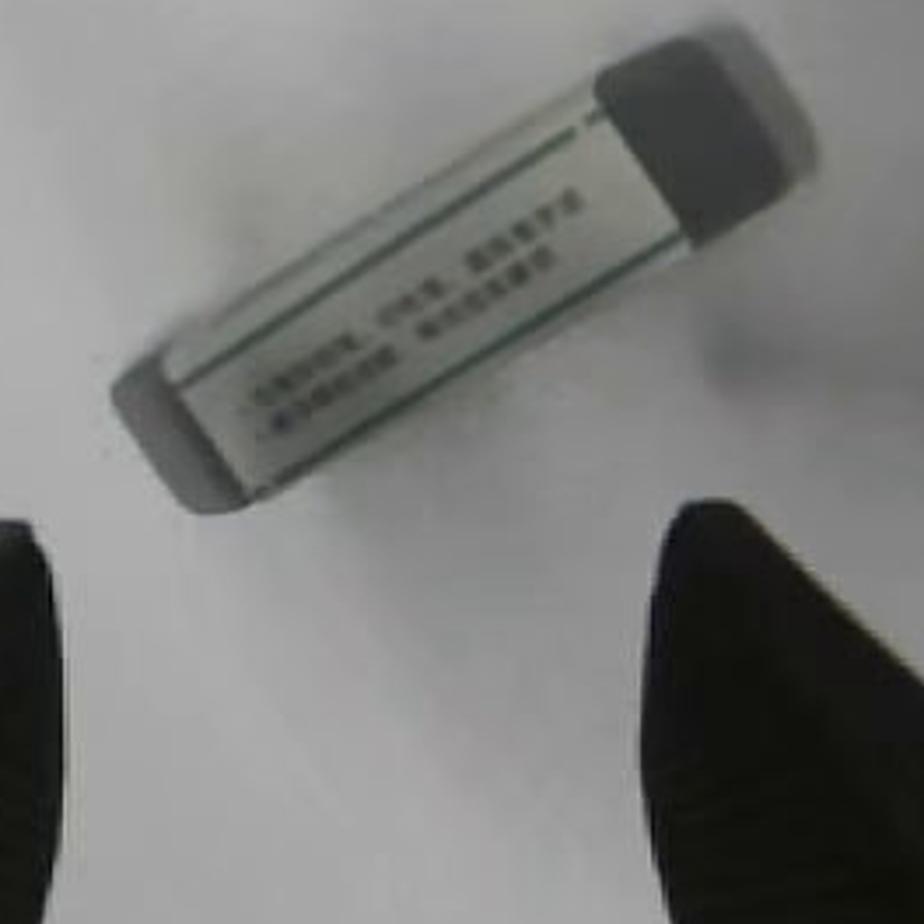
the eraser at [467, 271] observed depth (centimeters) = 14
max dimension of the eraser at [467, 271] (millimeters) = 66
